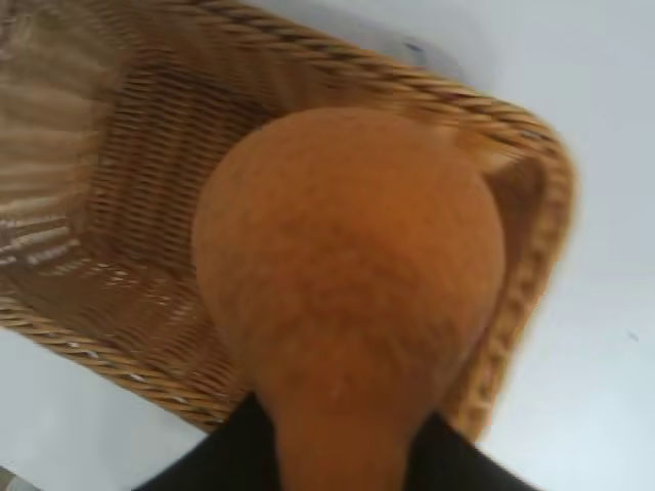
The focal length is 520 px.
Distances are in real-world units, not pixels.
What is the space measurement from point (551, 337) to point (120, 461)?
241mm

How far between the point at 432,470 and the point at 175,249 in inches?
9.21

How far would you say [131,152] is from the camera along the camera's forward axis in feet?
0.924

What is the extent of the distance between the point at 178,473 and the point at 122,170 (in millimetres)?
244

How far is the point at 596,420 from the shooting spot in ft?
0.839

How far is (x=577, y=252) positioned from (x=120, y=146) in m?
0.239

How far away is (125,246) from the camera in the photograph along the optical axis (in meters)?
0.284

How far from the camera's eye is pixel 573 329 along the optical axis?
0.839 feet

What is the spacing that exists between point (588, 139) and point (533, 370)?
0.115m

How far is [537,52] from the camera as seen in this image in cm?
25.5

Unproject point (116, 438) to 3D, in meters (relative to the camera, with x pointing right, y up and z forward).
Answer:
(-0.120, -0.114, 0.296)

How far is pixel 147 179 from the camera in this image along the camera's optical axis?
28.1 centimetres

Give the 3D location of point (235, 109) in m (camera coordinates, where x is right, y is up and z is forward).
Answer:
(-0.049, 0.065, 0.274)

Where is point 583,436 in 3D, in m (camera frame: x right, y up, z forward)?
(0.122, -0.098, 0.257)

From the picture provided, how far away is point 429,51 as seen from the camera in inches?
10.32

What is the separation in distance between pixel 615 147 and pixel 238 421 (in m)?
0.237

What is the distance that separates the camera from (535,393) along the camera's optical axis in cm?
25.9

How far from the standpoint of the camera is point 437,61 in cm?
26.2
